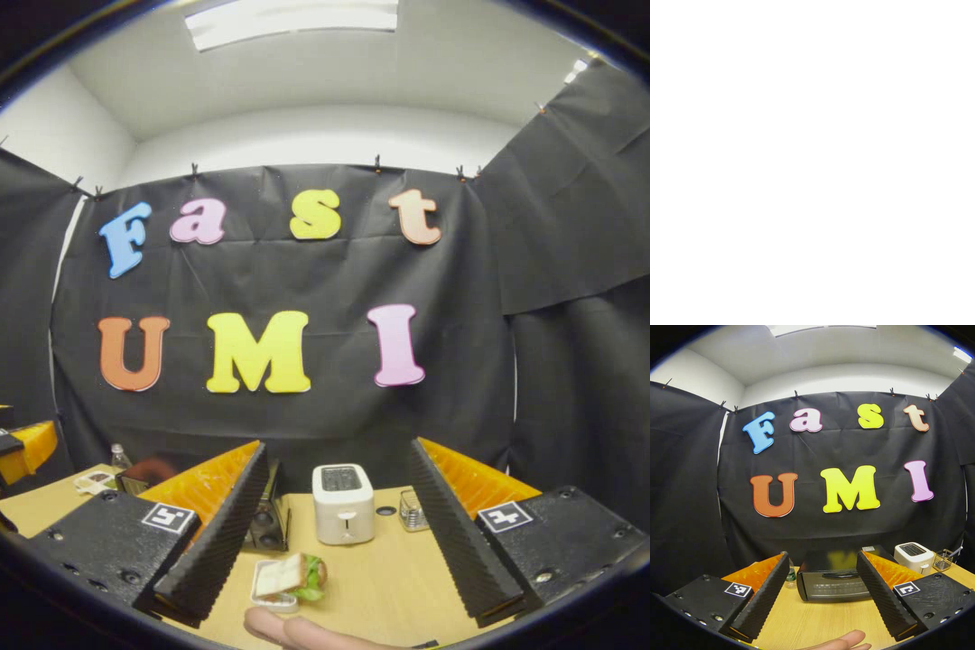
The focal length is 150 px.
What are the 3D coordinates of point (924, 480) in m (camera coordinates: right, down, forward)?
(0.685, -0.052, 0.719)

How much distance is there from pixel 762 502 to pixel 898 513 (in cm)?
80.5

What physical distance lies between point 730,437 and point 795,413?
523 mm

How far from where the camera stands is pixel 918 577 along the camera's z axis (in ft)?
0.23

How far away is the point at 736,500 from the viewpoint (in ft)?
2.88

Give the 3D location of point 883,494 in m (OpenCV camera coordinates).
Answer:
(0.412, 0.043, 0.790)

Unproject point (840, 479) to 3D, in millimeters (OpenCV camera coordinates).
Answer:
(160, -50, 836)

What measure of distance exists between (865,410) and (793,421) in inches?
20.55

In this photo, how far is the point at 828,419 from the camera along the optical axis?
2.978 feet

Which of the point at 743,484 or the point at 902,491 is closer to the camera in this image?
the point at 902,491

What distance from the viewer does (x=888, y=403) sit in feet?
2.90

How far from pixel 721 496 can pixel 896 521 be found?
1110mm

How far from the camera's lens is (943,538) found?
58.3 centimetres

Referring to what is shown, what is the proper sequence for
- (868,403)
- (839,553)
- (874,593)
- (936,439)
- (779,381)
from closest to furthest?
(874,593), (839,553), (936,439), (868,403), (779,381)

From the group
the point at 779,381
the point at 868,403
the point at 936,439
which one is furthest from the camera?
the point at 779,381

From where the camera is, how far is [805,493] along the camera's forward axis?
2.781ft

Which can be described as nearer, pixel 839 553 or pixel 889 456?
pixel 839 553

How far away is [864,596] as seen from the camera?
0.35 m

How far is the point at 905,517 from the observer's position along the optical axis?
0.72 meters

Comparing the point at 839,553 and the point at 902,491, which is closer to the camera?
the point at 839,553

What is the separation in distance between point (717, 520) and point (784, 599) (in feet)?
2.25

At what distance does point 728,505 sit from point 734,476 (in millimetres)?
220

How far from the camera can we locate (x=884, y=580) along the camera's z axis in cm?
7.7
